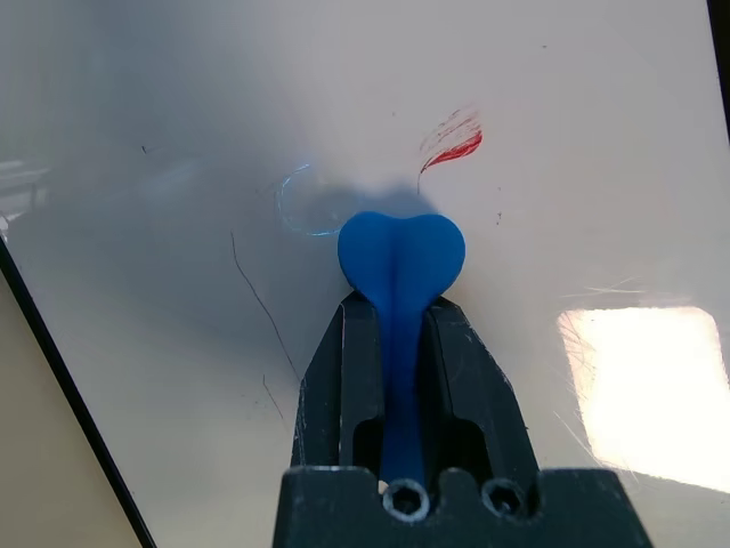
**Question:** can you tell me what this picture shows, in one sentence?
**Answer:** a black gripper with a blue, rounded two-lobed piece at its tip is over a shiny whitish surface with a red smear, a few scratches and a bright patch of reflected light.

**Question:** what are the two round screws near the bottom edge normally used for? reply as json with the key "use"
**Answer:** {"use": "fastening parts together"}

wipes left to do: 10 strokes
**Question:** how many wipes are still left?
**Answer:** 10 strokes left

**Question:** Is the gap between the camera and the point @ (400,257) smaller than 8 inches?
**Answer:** Yes

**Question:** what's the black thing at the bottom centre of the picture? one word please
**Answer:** gripper

